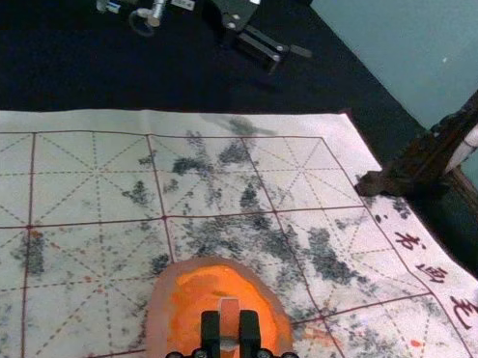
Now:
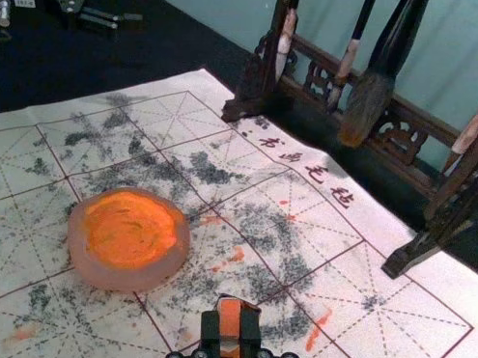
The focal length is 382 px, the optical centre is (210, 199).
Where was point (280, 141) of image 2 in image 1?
[420, 243]
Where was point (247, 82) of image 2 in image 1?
[404, 158]
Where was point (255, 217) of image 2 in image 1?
[376, 355]
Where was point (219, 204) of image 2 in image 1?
[333, 315]
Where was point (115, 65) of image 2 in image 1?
[248, 81]
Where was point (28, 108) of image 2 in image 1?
[144, 111]
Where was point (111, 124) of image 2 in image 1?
[228, 159]
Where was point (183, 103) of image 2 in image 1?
[314, 154]
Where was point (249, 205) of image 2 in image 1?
[371, 332]
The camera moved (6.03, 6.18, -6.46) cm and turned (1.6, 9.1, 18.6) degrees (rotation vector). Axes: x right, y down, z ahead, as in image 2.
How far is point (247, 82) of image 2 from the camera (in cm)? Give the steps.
Same point in image 1: (404, 158)
Lens distortion: small
Without the rotation = (404, 158) rotated by (-1.6, -9.1, -18.6) degrees = (314, 124)
Disparity in x = 314 - 247 = 67 px
Pixels from centre = 314 - 210 = 104 px
Depth = (focal length * move right - pixels from centre * move ahead) / disparity = (382 * 6.03 - 104 * (-6.46)) / 67 = (2303.46 - (-671.84)) / 67 = 2975.3 / 67 = 44.4 cm
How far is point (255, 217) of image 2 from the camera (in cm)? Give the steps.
Same point in image 1: (376, 355)
Lens distortion: small
Without the rotation = (376, 355) rotated by (-1.6, -9.1, -18.6) degrees = (350, 309)
Disparity in x = 350 - 255 = 95 px
Pixels from centre = 350 - 210 = 140 px
Depth = (focal length * move right - pixels from centre * move ahead) / disparity = (382 * 6.03 - 140 * (-6.46)) / 95 = (2303.46 - (-904.4)) / 95 = 3207.86 / 95 = 33.8 cm
